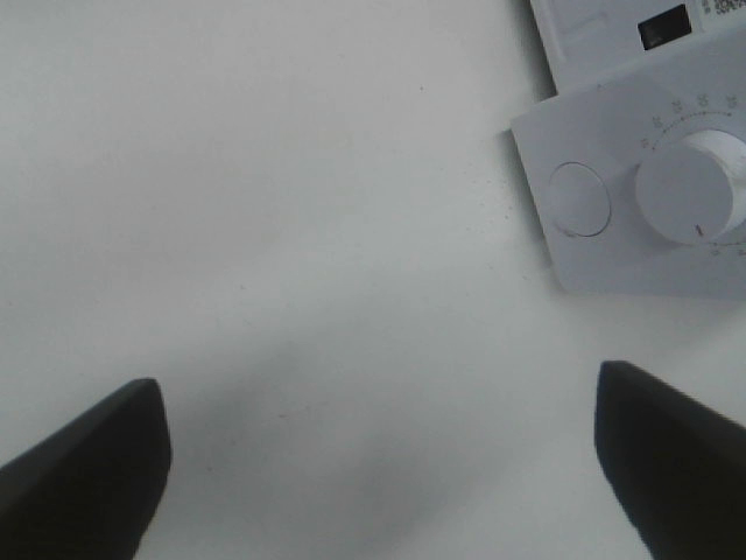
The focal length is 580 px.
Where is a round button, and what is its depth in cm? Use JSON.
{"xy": [579, 198], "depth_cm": 25.2}
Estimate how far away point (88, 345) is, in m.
0.211
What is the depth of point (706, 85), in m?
0.192
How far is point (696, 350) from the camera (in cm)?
36.1
